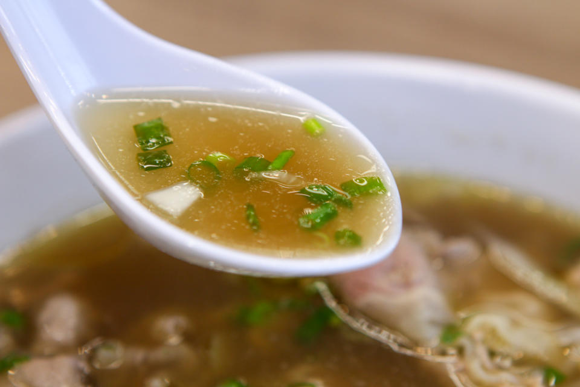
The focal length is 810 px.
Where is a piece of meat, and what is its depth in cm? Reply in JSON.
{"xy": [400, 292], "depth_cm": 19.6}
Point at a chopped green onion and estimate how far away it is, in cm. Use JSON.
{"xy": [325, 195], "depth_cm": 15.0}
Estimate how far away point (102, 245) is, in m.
0.21
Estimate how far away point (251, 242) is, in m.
0.14
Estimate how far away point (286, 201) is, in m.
0.15
